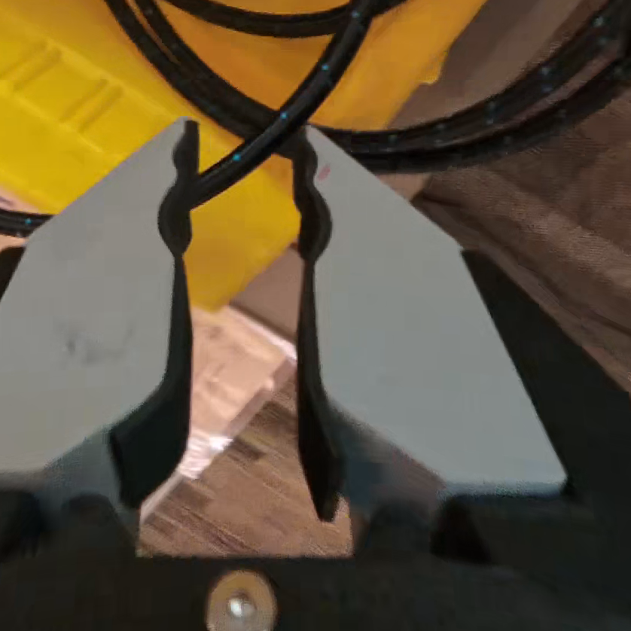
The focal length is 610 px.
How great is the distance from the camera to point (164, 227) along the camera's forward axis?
98 mm

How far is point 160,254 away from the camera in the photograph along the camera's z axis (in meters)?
0.090

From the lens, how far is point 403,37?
148 mm

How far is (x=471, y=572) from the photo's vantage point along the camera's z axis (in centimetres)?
6.0

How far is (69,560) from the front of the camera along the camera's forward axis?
57mm

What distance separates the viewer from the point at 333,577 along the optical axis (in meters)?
0.058
